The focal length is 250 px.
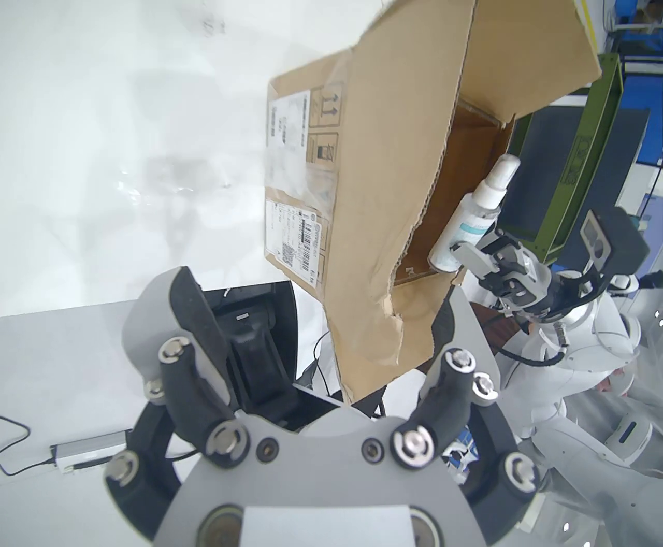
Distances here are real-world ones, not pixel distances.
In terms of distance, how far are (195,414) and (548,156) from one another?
161.7 centimetres

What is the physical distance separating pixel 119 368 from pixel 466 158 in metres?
1.230

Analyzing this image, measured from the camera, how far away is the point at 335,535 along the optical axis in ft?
0.137

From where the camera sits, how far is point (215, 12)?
0.237 meters

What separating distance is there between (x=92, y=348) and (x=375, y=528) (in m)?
1.147

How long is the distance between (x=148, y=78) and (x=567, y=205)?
1.154 m

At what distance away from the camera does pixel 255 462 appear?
2.09 inches

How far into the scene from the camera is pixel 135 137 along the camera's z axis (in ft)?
0.800

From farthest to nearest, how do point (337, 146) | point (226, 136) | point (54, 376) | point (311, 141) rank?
point (54, 376) > point (226, 136) > point (311, 141) > point (337, 146)

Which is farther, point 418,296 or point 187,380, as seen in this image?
point 418,296

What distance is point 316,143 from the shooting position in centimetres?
23.3

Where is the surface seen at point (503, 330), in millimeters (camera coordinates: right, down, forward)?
(657, 196, 873)

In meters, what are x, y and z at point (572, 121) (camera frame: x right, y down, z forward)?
(1.134, -0.703, 1.010)

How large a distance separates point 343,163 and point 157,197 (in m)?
0.220

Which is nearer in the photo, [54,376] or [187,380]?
[187,380]

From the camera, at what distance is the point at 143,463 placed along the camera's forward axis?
6.5cm

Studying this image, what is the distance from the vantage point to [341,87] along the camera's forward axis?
189 mm

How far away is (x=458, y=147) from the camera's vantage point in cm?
32.4

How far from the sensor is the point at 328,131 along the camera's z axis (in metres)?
0.215

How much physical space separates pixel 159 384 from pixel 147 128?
0.931 ft

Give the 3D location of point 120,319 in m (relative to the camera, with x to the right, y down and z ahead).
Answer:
(-0.717, 0.155, 0.845)

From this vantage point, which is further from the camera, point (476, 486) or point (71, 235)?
point (71, 235)

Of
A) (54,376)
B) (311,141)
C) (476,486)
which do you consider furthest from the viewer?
(54,376)
